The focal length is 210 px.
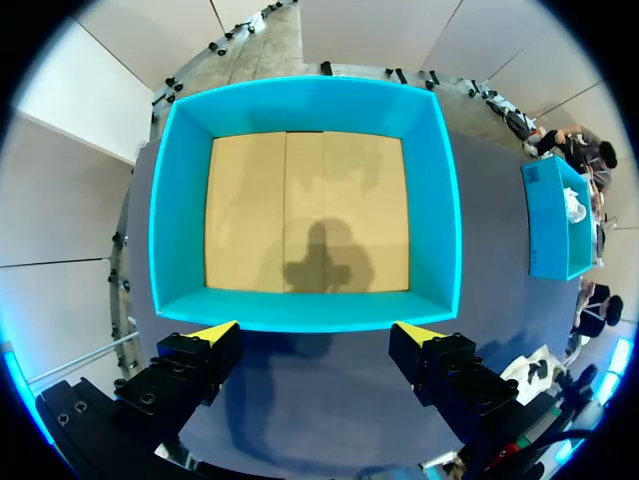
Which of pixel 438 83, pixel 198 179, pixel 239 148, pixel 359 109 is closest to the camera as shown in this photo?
pixel 359 109

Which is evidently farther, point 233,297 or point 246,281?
point 246,281

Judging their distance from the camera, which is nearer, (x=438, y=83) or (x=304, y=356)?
(x=304, y=356)

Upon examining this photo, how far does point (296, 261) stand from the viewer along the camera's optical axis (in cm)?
33.7

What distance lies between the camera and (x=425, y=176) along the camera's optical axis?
0.881 ft

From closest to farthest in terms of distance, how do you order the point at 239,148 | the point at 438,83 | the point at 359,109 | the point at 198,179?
the point at 359,109 → the point at 198,179 → the point at 239,148 → the point at 438,83

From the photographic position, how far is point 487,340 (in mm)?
346

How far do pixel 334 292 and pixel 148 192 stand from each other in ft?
1.433

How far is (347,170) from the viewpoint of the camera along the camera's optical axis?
0.339 m

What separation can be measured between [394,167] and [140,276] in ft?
1.846

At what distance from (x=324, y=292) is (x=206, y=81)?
185.0cm

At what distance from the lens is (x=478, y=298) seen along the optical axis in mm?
346

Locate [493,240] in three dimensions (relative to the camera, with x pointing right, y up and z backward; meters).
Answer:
(0.388, 0.010, -0.347)

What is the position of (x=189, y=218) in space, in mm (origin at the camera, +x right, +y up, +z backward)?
(-202, 41, -287)

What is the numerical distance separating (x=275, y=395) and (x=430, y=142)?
0.517 metres

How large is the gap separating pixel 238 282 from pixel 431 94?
419 mm

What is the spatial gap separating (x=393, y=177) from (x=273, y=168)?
0.685 ft

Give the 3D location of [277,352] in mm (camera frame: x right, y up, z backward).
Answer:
(-73, -193, -341)

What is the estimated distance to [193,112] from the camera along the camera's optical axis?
0.242 meters

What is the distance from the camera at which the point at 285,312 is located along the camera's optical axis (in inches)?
9.55

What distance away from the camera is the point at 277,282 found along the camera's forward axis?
33.6 cm

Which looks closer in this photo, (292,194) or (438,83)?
(292,194)

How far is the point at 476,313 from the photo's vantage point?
1.134 ft
